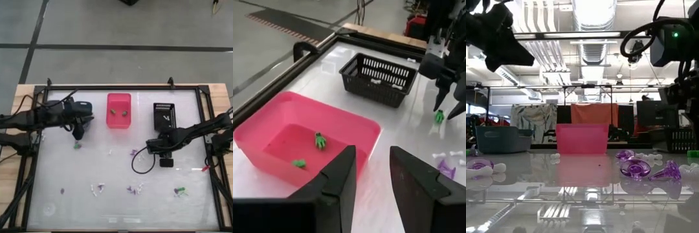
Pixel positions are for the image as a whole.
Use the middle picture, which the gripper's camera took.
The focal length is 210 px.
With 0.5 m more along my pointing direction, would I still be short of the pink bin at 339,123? no
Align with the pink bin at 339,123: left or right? left
